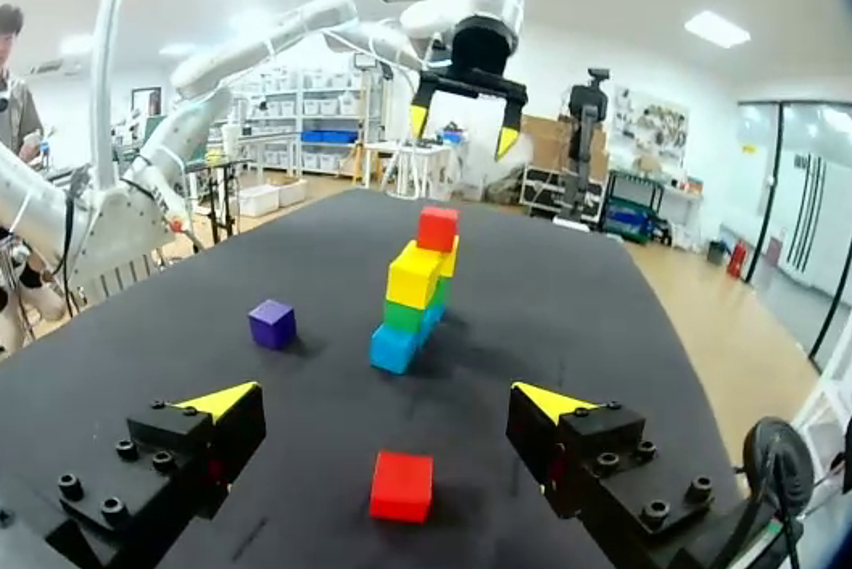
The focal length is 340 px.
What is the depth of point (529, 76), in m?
3.586
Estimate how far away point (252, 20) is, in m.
3.535
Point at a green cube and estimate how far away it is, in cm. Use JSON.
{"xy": [405, 319], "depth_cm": 26.7}
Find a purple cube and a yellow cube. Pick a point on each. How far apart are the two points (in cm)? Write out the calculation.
Purple cube: at (271, 321), depth ≈ 27.1 cm
Yellow cube: at (414, 271), depth ≈ 24.3 cm
Offset across the image ≈ 12.6 cm
Depth offset = 27.1 − 24.3 = 2.8 cm
Distance = √(offset across the image² + depth offset²) = √(12.6² + 2.8²) = 12.9 cm
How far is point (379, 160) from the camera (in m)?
4.142
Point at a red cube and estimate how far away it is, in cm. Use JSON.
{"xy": [405, 477], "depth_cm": 15.4}
